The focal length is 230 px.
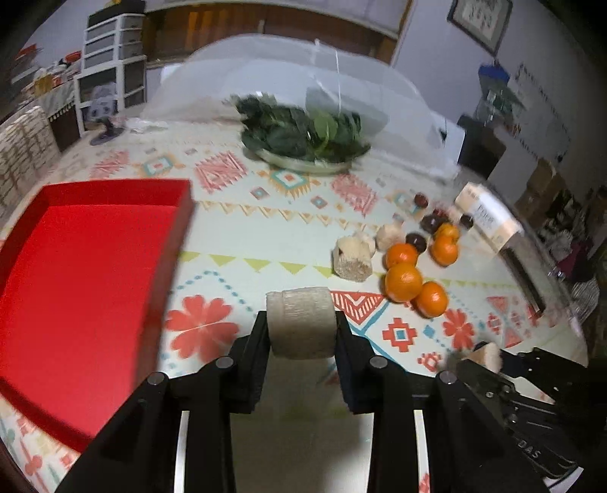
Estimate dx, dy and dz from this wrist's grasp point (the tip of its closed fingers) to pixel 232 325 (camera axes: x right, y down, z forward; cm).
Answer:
(-4.9, 1.4, 2.5)

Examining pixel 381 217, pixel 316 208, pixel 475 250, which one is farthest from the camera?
pixel 475 250

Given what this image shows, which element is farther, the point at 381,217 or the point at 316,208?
the point at 381,217

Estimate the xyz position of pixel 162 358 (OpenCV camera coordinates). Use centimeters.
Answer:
(-9.3, 6.8, 12.6)

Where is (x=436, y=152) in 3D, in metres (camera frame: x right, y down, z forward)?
(0.290, -0.225, 0.405)

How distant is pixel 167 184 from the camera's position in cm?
18.8

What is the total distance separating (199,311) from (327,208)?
0.18m

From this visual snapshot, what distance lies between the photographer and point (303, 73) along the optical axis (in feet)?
1.30

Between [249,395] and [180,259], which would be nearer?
[249,395]

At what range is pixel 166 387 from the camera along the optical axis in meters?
0.06

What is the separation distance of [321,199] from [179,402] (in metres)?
0.26

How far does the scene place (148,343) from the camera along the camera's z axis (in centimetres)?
11.3

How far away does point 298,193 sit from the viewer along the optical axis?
273mm

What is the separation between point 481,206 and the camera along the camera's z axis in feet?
1.11

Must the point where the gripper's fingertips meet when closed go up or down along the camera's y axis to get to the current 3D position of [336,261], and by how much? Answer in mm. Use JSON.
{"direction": "up", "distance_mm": 31}

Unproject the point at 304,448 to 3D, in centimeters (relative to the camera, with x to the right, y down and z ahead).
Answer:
(0.2, 12.1, 11.1)

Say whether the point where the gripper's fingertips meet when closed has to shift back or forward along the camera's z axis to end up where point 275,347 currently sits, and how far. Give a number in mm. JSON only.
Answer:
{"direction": "back", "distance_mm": 23}

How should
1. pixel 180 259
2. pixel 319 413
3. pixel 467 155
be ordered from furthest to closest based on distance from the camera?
1. pixel 467 155
2. pixel 180 259
3. pixel 319 413

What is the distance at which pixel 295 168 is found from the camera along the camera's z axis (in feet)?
0.96

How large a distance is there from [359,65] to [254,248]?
0.47 metres

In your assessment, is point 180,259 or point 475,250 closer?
point 180,259

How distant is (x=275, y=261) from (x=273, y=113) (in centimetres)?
22.7

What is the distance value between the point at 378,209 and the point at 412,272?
0.13 meters

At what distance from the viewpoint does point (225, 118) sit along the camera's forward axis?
1.210ft

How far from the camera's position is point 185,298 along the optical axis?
6.26 inches

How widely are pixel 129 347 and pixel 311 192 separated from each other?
0.831ft

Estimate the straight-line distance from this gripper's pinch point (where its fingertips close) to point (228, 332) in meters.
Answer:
0.06
